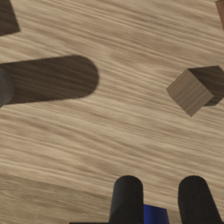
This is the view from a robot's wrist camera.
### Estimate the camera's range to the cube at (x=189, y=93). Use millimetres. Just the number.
262

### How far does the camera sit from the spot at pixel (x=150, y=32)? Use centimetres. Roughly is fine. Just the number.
27

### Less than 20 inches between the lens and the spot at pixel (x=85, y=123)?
Yes.

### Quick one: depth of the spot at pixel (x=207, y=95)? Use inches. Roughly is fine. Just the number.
10

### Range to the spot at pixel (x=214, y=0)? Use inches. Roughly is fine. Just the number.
10

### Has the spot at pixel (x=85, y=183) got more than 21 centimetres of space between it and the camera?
Yes.

